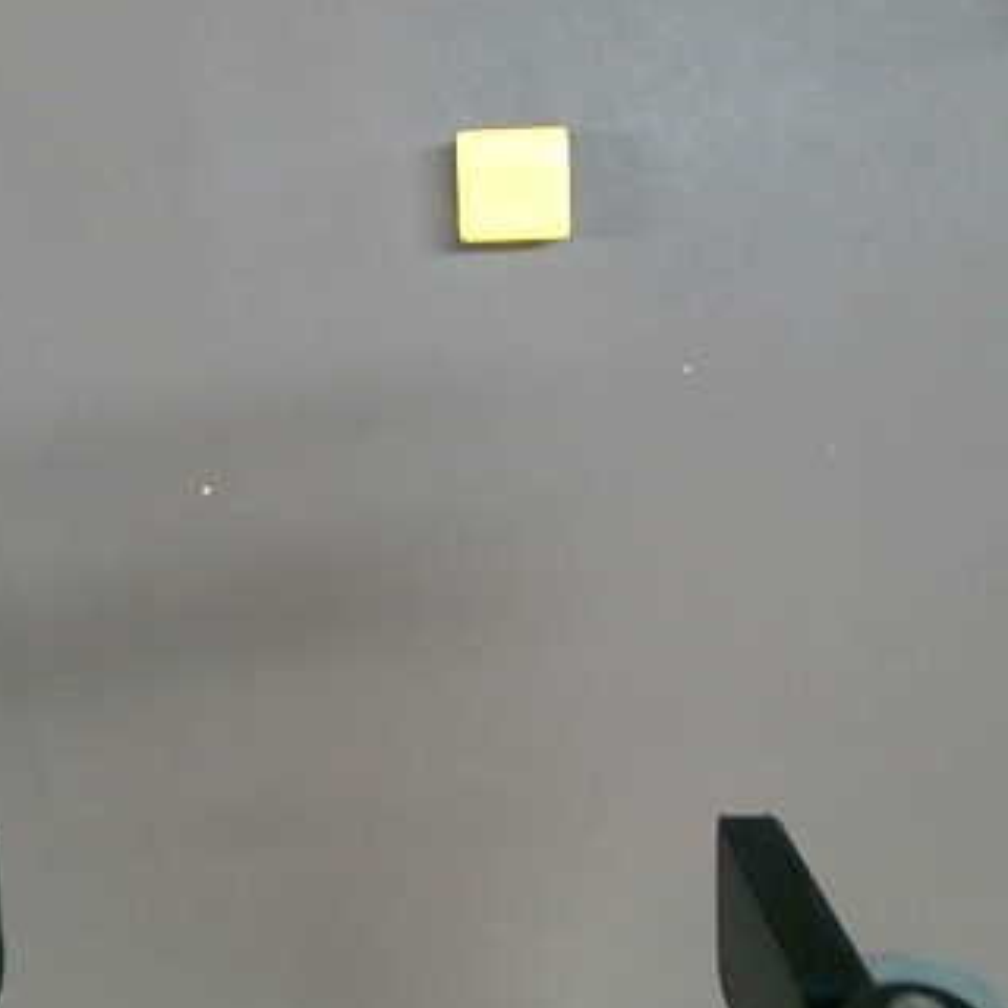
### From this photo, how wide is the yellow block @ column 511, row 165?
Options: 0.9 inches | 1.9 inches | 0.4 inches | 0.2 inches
1.9 inches

